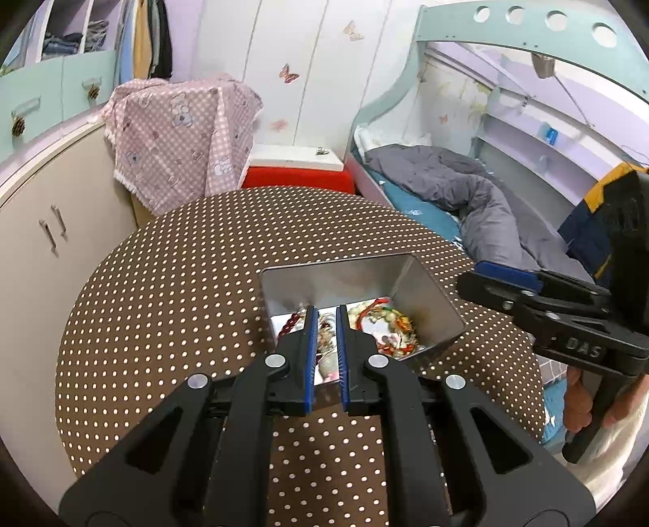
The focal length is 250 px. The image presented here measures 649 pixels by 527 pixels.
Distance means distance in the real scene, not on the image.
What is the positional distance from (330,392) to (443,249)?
30.9cm

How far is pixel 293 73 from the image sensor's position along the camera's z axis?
124.2 cm

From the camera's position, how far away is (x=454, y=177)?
1.10 meters

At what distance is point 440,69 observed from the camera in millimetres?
1324

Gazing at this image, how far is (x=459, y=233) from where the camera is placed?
1.02 metres

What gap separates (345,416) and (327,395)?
4.7 centimetres

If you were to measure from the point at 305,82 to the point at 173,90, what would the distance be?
920 mm

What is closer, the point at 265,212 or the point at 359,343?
the point at 359,343

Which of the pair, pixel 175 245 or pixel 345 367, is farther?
pixel 175 245

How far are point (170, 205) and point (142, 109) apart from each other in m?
0.42

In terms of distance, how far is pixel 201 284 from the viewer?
0.23 meters

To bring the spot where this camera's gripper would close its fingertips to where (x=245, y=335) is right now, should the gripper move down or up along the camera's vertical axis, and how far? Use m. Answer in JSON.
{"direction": "down", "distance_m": 0.038}

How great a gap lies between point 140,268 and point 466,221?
113.8cm

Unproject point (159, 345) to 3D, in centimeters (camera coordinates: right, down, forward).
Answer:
(-14.4, 8.1, 17.1)

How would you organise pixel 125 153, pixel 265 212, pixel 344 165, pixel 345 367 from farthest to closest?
1. pixel 344 165
2. pixel 125 153
3. pixel 265 212
4. pixel 345 367

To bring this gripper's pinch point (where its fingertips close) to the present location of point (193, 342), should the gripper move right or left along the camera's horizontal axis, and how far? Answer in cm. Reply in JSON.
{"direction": "left", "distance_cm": 11.2}

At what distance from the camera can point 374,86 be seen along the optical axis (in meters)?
1.39

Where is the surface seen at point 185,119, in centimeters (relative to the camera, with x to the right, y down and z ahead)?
(-49.6, -46.5, 69.6)

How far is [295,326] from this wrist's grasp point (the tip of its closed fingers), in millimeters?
94

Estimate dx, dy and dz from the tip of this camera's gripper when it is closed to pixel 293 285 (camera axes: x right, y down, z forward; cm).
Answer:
(-2.6, -0.7, 6.8)

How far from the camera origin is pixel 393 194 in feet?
3.85

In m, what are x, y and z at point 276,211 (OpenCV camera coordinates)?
(-0.071, -0.057, 0.353)

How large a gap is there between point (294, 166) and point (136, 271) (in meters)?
1.25

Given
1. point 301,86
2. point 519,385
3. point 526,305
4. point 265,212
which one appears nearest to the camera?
point 526,305

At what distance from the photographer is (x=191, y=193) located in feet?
2.81

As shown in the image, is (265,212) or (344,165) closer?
(265,212)

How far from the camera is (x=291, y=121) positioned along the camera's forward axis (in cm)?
145.4
